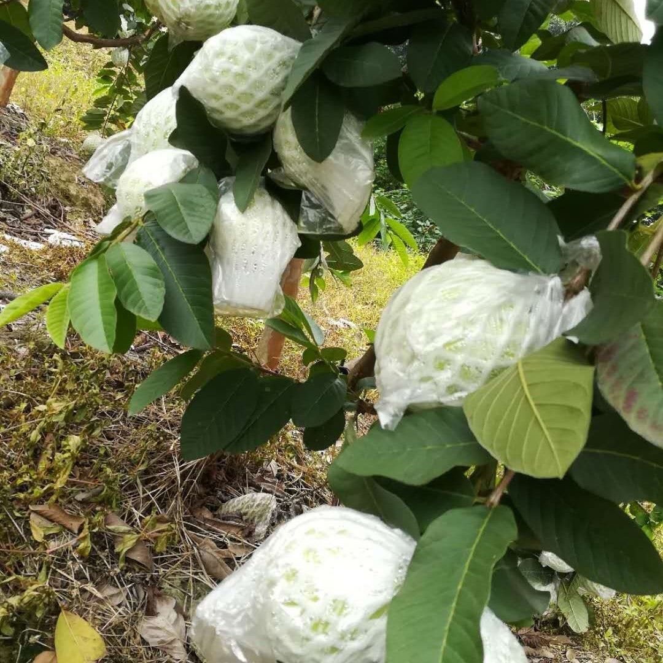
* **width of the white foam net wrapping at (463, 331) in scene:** 8.4 cm.
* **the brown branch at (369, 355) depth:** 92.4 cm.
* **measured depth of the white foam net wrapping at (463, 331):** 64.9 cm.
